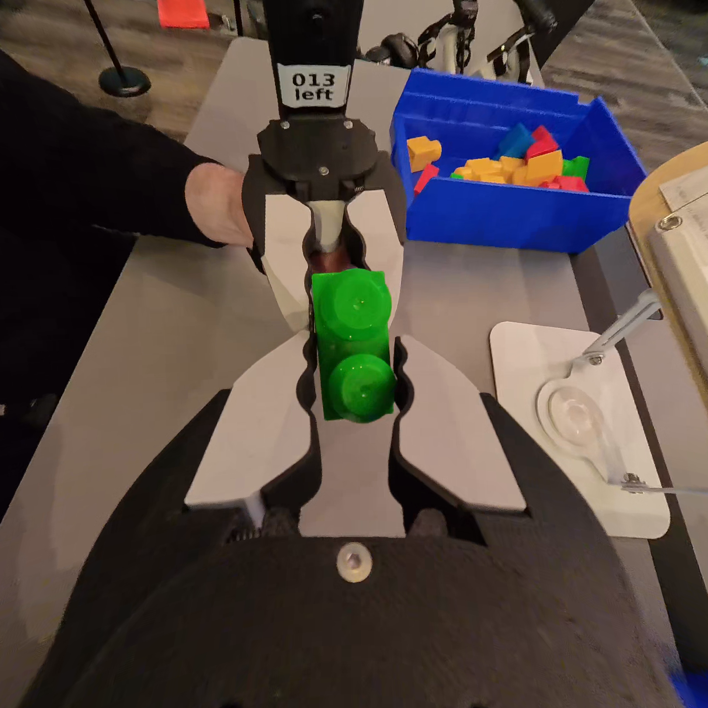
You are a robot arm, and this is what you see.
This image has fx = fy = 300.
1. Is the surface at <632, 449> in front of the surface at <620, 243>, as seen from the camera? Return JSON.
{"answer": true}
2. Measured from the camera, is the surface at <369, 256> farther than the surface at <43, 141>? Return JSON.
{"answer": false}
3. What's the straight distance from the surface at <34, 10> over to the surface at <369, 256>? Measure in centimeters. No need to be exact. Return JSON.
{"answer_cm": 325}
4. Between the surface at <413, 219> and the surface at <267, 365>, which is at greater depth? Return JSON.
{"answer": "surface at <413, 219>"}
